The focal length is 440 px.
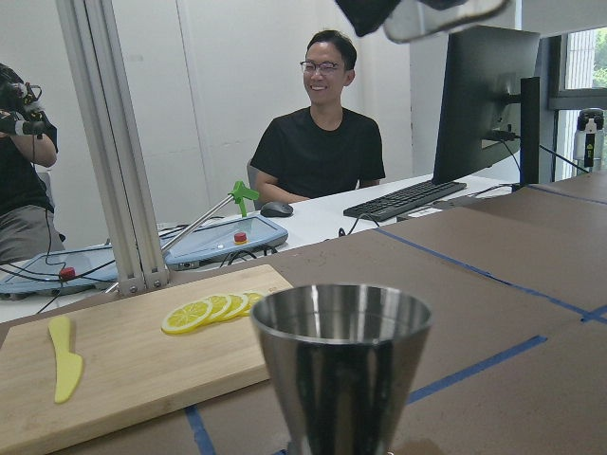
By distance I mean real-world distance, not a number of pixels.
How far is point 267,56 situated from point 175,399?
2.505 m

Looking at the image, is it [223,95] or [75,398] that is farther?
[223,95]

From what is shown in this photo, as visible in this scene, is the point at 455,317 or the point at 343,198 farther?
the point at 343,198

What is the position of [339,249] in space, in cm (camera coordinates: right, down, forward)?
(5.7, 3.2, 71.7)

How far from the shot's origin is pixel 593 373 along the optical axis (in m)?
0.371

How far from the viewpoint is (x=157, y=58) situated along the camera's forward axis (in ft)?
7.646

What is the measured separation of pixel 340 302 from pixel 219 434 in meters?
0.234

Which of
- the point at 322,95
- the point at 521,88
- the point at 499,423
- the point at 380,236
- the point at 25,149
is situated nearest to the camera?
the point at 499,423

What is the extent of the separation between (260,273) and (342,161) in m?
1.195

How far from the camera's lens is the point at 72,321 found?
52.1cm

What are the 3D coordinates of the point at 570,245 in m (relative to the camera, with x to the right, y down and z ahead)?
(0.388, 0.023, 0.642)

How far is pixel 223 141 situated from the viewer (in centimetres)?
258.7

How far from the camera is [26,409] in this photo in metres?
0.371

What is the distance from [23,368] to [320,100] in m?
1.413

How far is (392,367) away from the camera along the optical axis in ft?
0.441

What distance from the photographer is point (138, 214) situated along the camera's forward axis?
23.43 inches

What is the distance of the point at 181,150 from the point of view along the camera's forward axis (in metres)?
2.493

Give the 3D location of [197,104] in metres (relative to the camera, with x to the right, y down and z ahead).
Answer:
(-0.597, -0.704, 2.476)

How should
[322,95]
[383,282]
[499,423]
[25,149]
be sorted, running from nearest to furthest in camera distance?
1. [499,423]
2. [383,282]
3. [25,149]
4. [322,95]

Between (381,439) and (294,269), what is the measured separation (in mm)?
513

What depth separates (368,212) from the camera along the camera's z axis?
1224mm

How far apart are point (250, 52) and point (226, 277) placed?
222.6 cm

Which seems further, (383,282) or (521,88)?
(521,88)
